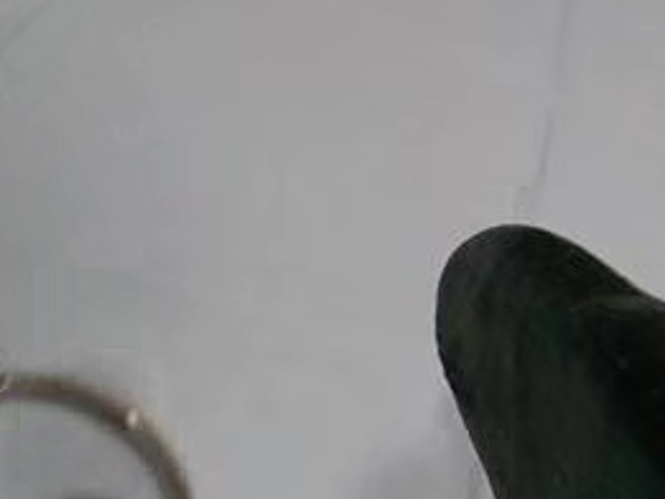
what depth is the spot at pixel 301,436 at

about 159 mm

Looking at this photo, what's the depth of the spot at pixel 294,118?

about 223 mm

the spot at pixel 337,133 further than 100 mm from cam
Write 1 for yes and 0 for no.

1

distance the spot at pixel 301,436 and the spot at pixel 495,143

about 110 mm

